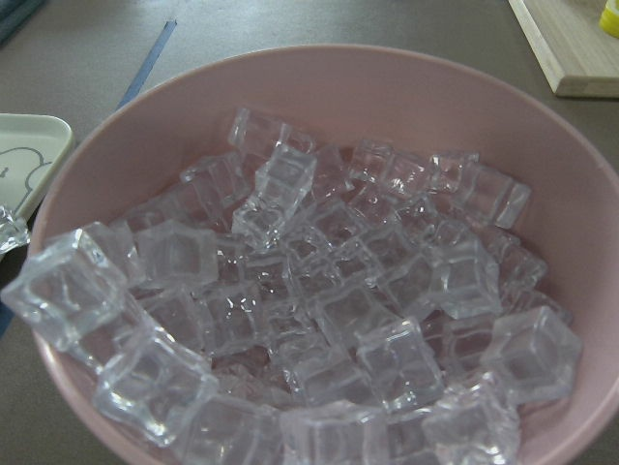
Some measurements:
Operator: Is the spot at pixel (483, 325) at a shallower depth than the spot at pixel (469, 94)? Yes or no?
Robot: Yes
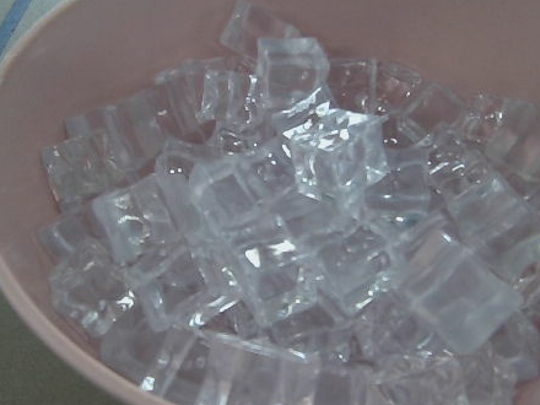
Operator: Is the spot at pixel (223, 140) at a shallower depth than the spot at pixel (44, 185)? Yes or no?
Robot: No
